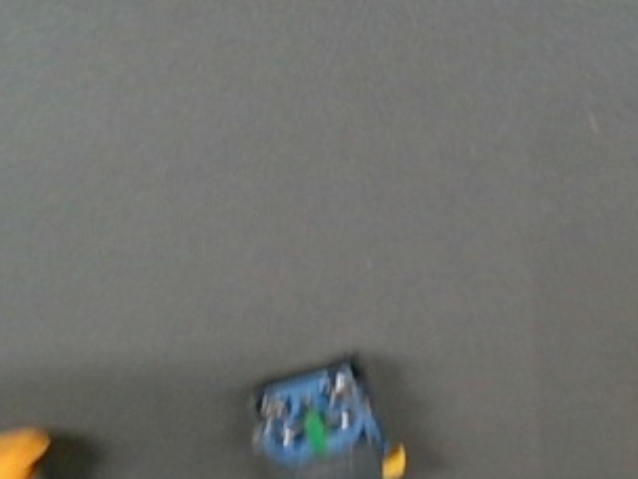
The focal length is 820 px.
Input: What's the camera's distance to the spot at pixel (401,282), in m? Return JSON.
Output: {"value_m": 0.262}
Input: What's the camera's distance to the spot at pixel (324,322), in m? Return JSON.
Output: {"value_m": 0.266}
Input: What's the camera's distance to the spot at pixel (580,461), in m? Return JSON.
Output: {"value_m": 0.257}
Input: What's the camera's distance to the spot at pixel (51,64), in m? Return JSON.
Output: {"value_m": 0.271}
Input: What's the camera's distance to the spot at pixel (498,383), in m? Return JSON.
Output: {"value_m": 0.259}
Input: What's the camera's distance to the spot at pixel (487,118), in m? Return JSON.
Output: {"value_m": 0.254}
